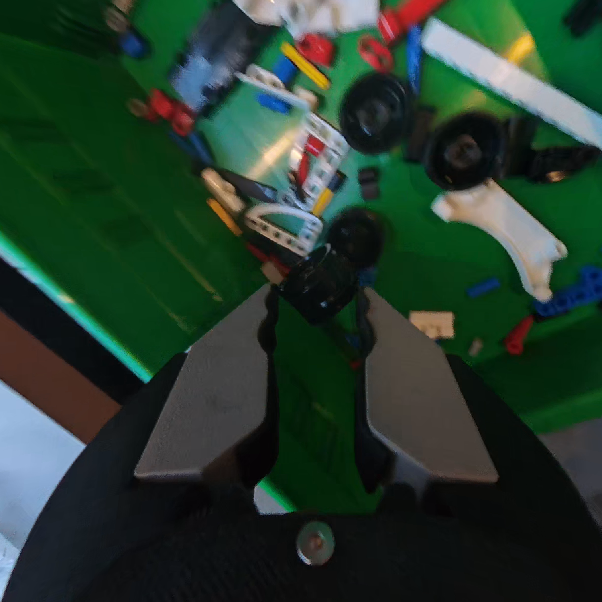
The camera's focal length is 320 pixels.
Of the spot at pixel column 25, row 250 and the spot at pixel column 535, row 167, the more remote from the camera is the spot at pixel column 535, row 167.
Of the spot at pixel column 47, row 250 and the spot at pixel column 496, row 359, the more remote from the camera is the spot at pixel column 496, row 359.
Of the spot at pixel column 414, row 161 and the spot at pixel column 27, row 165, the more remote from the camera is the spot at pixel column 414, row 161.
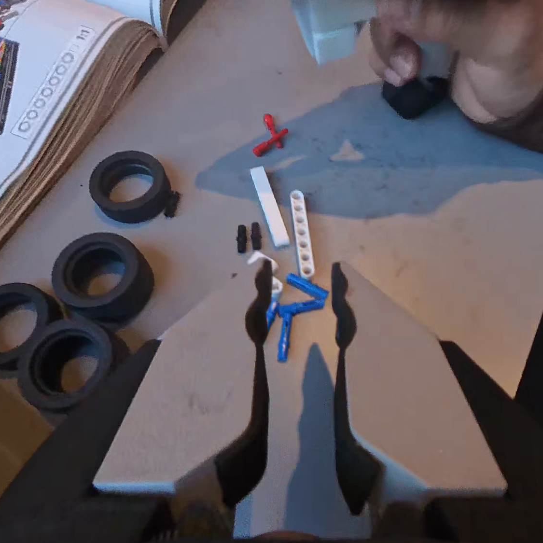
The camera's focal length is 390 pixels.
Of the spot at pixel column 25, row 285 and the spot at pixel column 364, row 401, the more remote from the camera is the spot at pixel column 25, row 285.
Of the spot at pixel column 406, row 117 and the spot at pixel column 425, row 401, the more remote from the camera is the spot at pixel column 406, row 117.
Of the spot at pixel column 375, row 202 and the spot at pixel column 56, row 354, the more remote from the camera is the spot at pixel column 375, row 202.
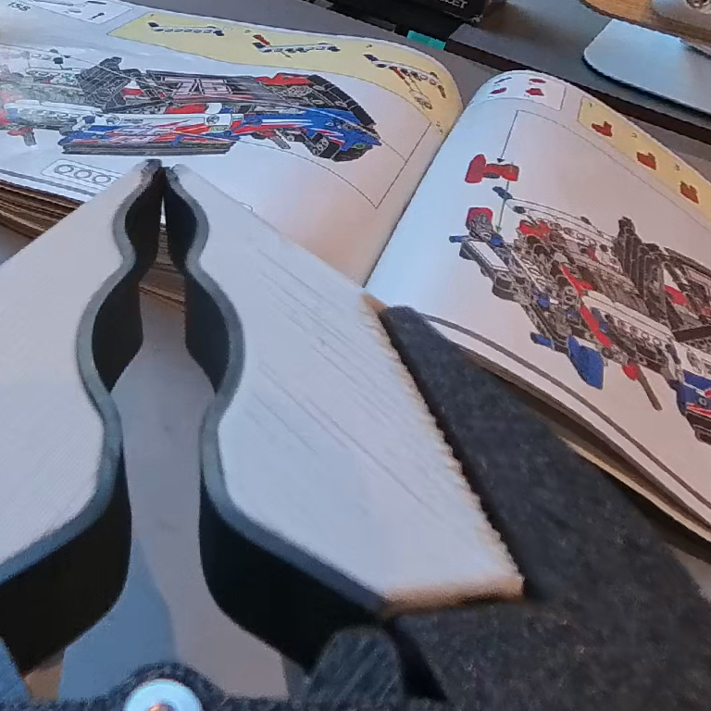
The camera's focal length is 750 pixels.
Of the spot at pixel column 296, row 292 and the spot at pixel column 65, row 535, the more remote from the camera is the spot at pixel column 296, row 292.
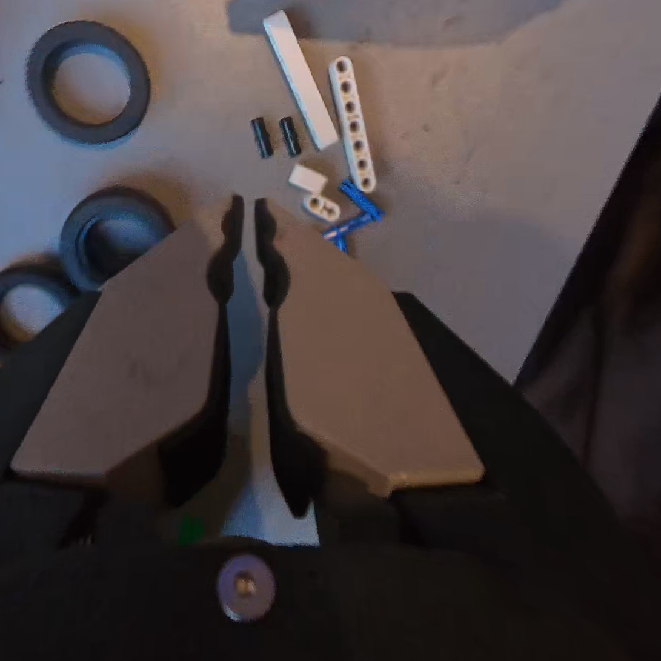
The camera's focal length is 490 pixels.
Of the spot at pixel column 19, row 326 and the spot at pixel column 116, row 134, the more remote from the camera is the spot at pixel column 19, row 326.
